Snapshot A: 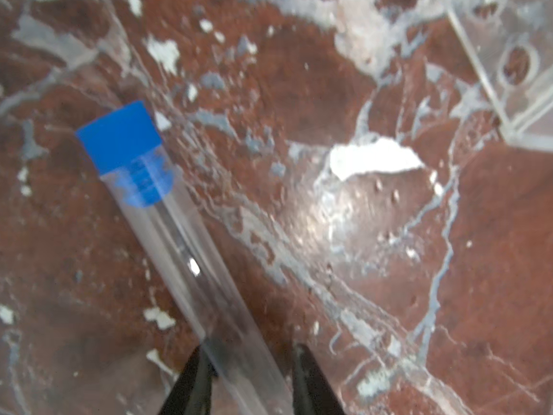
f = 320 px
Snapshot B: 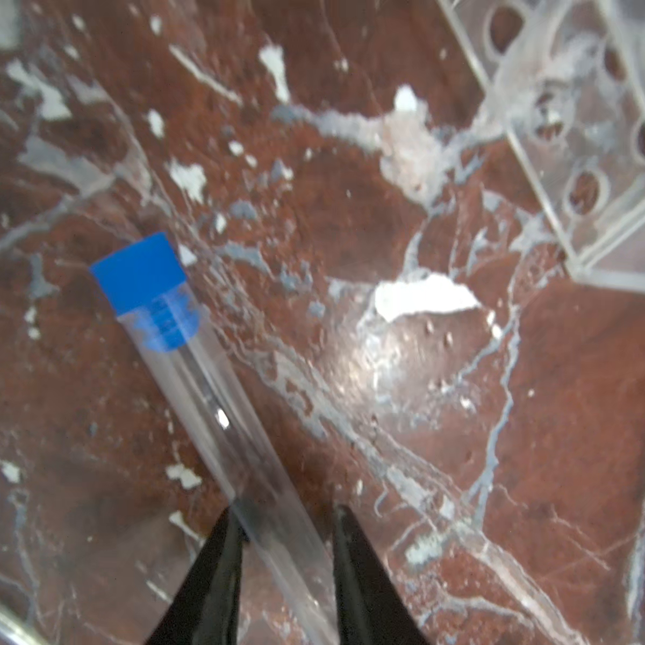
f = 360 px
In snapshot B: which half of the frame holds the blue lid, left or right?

left

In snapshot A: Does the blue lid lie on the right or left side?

left

